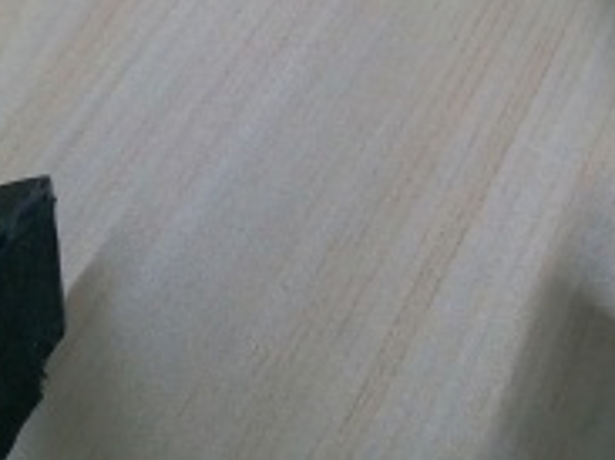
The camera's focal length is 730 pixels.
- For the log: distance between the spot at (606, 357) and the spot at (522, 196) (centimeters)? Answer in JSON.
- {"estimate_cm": 2.7}
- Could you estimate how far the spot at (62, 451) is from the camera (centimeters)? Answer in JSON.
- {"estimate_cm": 9.9}
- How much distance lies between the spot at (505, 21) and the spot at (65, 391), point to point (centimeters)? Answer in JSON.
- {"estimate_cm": 9.6}
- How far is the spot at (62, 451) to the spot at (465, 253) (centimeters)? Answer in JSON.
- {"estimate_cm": 6.4}
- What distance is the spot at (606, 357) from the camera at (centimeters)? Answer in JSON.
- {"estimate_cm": 10.6}
